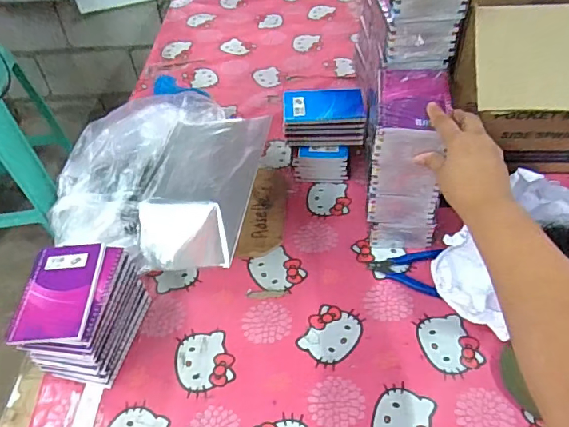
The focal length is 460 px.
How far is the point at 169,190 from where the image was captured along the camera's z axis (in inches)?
26.24

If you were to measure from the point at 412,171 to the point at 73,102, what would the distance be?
185.9 centimetres

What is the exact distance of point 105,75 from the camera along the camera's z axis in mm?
1969

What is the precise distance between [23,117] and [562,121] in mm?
2107

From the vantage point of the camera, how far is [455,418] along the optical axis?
54.4 cm

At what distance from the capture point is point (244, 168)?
637 millimetres

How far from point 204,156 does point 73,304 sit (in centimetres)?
27.0

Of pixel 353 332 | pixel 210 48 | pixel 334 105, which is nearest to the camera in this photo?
pixel 353 332

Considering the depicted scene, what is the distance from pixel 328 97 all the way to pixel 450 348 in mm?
428

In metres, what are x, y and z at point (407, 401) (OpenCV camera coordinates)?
(0.149, 0.227, 0.557)

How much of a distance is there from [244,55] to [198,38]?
139 mm

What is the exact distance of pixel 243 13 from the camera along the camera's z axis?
120.0cm

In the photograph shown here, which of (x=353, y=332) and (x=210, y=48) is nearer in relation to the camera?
(x=353, y=332)

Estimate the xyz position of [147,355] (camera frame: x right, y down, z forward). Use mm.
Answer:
(-180, 187, 608)

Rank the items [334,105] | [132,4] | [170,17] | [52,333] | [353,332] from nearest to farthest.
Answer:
[52,333] → [353,332] → [334,105] → [170,17] → [132,4]

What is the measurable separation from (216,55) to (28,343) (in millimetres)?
770

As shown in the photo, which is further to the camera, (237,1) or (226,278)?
(237,1)

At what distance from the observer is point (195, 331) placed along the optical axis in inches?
24.88

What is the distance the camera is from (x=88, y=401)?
57.3 cm

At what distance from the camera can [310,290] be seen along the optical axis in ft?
2.18

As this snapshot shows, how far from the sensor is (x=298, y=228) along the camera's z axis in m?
0.74

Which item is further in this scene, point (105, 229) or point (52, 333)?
point (105, 229)

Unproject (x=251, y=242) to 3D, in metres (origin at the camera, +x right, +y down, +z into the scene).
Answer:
(-0.051, 0.045, 0.712)
